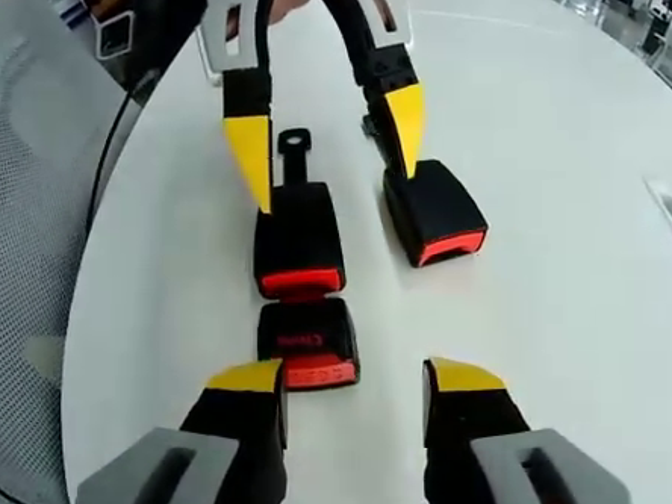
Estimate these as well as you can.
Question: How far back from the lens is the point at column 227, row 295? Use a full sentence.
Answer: Along the camera's viewing axis, the point at column 227, row 295 is 7.5in out.

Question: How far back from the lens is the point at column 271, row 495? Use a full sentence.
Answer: Along the camera's viewing axis, the point at column 271, row 495 is 2.7in out.

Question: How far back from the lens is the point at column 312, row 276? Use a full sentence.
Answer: Along the camera's viewing axis, the point at column 312, row 276 is 6.6in out.

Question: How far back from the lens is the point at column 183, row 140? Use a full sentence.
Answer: Along the camera's viewing axis, the point at column 183, row 140 is 10.7in out.

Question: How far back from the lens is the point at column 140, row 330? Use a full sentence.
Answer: Along the camera's viewing axis, the point at column 140, row 330 is 6.9in out.

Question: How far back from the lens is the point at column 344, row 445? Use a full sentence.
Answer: Along the camera's viewing axis, the point at column 344, row 445 is 5.7in out.

